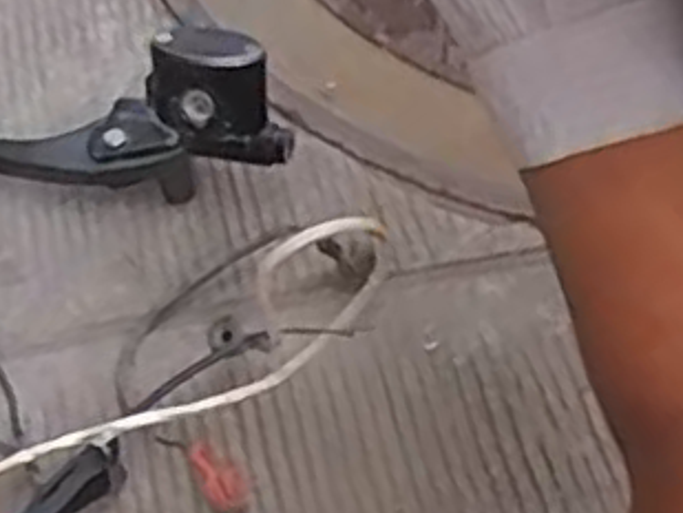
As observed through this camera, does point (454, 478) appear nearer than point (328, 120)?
Yes

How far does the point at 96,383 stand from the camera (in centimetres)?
52.1

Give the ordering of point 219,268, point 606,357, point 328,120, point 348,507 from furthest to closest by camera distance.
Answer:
point 328,120
point 219,268
point 348,507
point 606,357

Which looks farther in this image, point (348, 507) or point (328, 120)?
point (328, 120)

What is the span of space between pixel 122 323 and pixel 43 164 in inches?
3.29

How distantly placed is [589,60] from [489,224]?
27.4 cm

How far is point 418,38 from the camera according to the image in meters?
0.66

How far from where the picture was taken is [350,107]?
0.62 meters

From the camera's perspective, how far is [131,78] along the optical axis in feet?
2.04

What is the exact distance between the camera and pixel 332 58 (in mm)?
640

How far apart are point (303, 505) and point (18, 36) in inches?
11.45

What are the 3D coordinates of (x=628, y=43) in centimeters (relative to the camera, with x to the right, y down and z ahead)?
(6.7, -5.0, 30.7)

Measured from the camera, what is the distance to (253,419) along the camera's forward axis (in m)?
0.51

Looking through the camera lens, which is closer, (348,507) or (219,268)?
(348,507)

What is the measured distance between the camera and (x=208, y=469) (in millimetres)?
483

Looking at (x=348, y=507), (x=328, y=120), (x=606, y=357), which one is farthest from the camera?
(x=328, y=120)

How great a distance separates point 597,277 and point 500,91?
0.05 metres

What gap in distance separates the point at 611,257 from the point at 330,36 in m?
0.37

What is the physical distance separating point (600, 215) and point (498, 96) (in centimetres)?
4.4

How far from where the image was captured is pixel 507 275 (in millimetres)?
567

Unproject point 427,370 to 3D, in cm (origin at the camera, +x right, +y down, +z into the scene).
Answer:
(3.6, 4.8, 53.7)

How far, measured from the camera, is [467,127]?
0.62m

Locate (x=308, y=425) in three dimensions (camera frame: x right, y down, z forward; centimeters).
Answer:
(-1.4, 6.9, 51.3)
